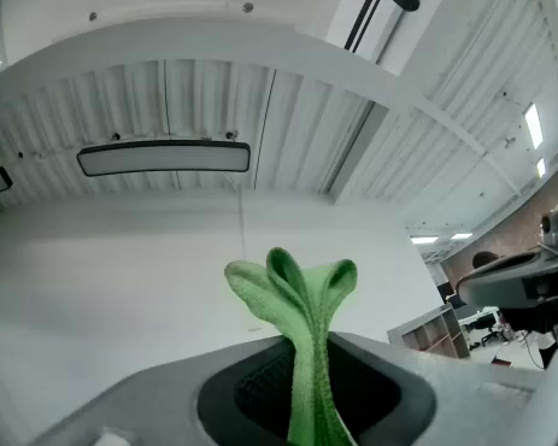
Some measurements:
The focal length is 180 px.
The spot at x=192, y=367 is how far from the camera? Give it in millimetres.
Roughly 62 mm.
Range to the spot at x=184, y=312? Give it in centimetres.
Roughly 107 cm.
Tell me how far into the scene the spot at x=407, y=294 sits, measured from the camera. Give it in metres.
Roughly 1.40 m.
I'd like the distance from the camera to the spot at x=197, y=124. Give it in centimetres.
Roughly 132 cm.
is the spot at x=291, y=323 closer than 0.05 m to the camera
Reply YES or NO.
NO.
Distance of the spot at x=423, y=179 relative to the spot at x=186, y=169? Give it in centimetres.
Roughly 278 cm.
